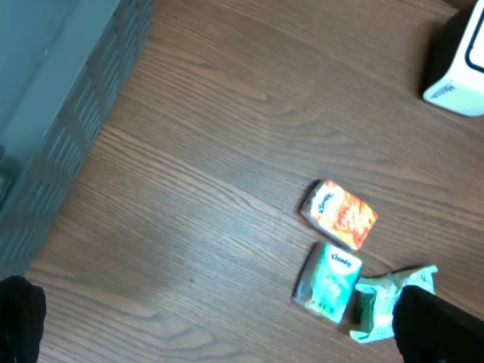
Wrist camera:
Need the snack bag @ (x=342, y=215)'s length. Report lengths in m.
0.076
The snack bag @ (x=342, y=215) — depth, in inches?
16.6
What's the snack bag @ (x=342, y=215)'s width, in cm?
5.3
